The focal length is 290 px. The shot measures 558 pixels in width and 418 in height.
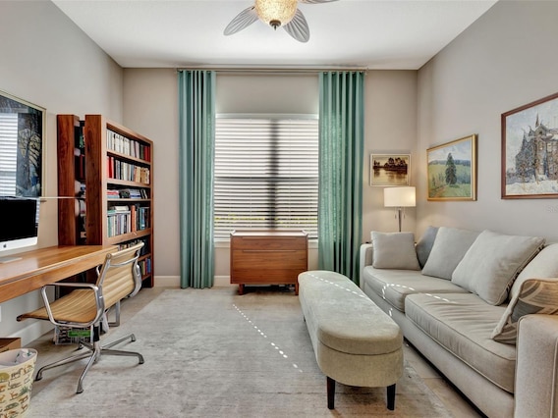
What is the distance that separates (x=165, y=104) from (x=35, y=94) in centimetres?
172

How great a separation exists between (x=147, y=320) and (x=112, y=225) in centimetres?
105

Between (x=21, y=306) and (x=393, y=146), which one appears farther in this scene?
(x=393, y=146)

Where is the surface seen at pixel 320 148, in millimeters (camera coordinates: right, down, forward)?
(563, -827, 4012)

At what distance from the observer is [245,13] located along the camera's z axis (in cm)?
239

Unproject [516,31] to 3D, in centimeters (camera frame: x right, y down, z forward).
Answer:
(200, -150, 255)

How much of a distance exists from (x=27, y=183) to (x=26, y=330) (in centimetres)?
120

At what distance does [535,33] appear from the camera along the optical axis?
236 centimetres

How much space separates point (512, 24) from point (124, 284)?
151 inches

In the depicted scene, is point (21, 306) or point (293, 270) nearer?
point (21, 306)

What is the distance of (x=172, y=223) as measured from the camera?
13.2 ft

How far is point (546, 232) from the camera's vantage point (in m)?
2.28

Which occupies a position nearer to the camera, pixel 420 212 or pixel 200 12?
pixel 200 12

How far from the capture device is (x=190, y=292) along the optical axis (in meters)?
3.74

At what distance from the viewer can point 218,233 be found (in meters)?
4.14

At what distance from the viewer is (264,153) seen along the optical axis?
416 centimetres

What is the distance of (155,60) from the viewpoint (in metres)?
3.75

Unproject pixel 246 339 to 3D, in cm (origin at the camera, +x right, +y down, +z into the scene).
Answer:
(-29, 112, 247)

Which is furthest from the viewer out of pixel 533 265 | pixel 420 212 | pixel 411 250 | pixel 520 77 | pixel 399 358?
pixel 420 212

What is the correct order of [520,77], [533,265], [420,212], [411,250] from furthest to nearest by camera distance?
[420,212]
[411,250]
[520,77]
[533,265]

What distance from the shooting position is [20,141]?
221cm

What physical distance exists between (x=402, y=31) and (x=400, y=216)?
84.0 inches

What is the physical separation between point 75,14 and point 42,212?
6.49 ft
